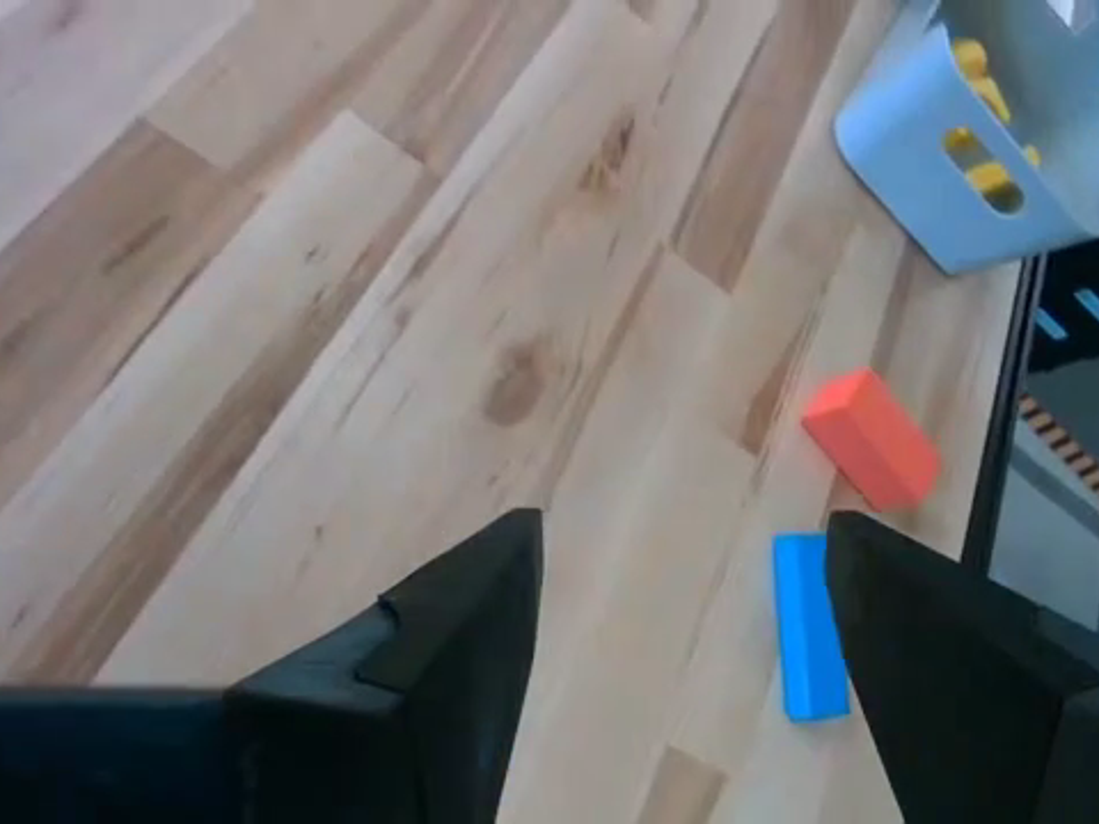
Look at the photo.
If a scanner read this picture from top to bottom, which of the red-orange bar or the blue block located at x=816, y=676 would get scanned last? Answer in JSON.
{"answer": "the blue block"}
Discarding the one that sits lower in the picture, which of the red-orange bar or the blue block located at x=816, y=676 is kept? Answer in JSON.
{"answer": "the red-orange bar"}
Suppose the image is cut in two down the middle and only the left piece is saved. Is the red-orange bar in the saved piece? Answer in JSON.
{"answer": "no"}
